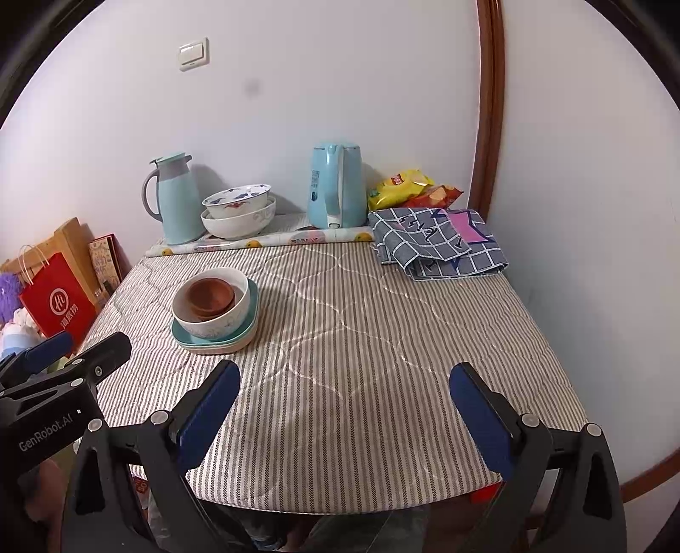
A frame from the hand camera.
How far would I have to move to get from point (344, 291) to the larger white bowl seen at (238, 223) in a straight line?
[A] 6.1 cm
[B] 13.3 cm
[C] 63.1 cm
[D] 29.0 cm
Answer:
D
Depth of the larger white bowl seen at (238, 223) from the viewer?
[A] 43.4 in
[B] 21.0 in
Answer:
B
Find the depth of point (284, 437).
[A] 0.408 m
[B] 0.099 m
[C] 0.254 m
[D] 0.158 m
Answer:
C
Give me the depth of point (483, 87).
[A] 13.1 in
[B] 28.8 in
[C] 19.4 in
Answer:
C
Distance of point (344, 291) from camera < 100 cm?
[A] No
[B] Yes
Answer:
B
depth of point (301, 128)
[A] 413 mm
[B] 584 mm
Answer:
B
